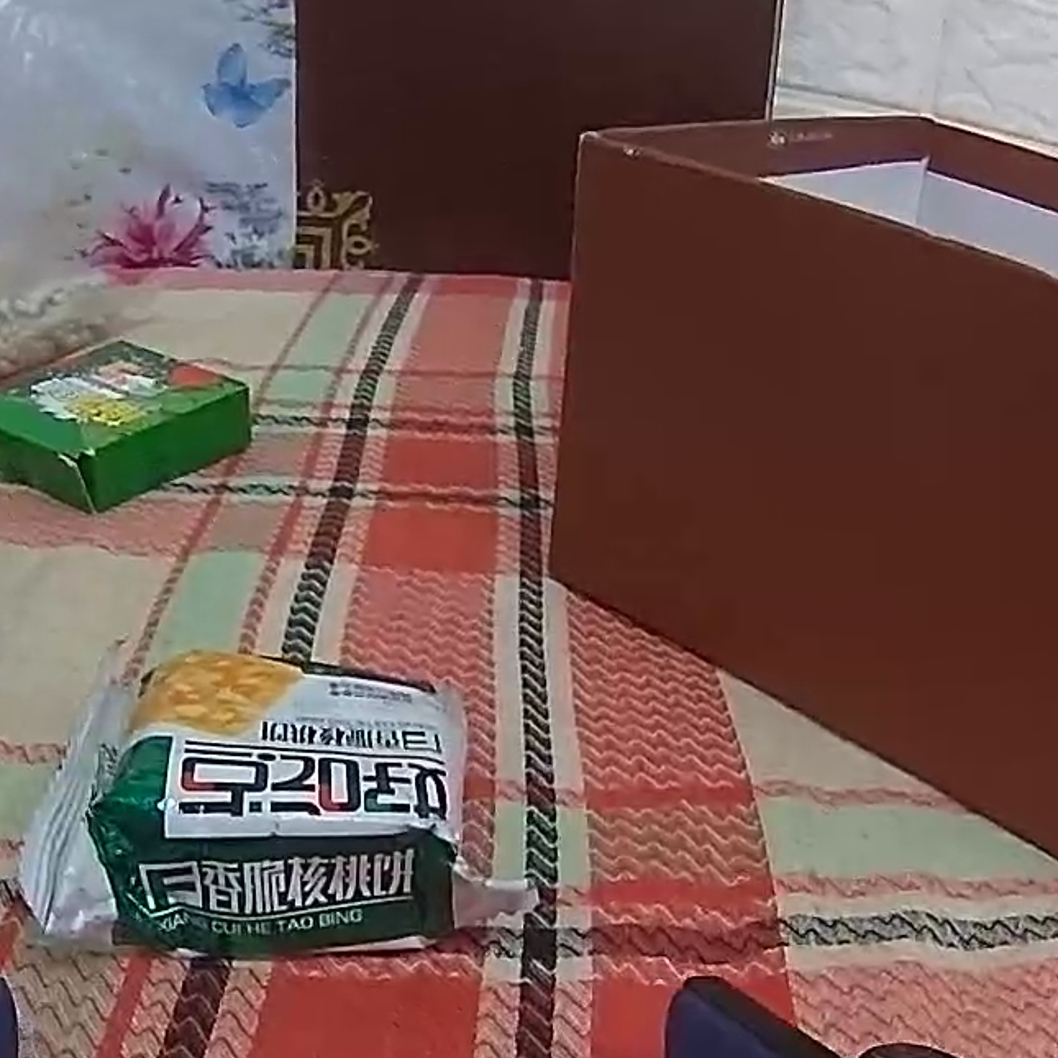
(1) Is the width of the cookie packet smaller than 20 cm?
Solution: Yep
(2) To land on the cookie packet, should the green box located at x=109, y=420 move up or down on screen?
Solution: Down
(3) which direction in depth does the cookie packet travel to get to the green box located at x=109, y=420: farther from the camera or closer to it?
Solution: Farther
